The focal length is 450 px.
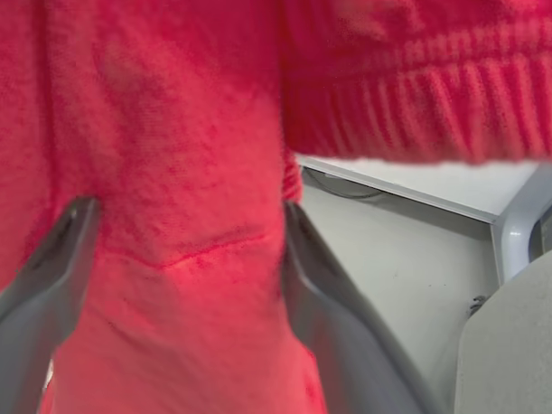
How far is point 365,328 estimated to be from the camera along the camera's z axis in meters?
0.076

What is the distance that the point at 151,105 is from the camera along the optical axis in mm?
81

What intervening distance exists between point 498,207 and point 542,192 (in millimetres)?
65

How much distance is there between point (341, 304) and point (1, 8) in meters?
0.086

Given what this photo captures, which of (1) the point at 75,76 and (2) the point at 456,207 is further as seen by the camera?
(2) the point at 456,207

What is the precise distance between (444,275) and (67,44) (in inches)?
30.66

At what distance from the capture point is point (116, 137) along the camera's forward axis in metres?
0.088

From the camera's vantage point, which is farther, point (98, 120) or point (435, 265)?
point (435, 265)

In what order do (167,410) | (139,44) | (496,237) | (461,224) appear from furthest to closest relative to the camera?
1. (461,224)
2. (496,237)
3. (167,410)
4. (139,44)

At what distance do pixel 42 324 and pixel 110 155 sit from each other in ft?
0.126

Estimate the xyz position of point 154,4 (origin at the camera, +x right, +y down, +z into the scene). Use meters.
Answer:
(-0.022, -0.037, 0.076)

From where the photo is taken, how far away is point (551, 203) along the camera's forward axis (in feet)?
2.431

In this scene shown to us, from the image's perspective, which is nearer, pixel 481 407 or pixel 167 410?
pixel 167 410

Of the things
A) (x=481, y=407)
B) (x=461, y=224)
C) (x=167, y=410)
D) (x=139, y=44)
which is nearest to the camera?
(x=139, y=44)

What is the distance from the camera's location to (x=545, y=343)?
0.399 meters

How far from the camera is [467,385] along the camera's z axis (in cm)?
48.7

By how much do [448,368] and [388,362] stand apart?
665 mm

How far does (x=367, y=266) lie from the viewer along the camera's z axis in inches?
29.97

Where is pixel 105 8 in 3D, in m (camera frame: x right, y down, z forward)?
(-0.031, -0.037, 0.075)

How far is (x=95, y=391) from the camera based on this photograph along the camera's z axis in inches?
5.19

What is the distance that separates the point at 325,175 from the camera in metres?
0.889

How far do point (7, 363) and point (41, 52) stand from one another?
0.198 feet

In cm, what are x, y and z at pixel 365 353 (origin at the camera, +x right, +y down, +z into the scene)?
(1.3, 2.2, 7.2)
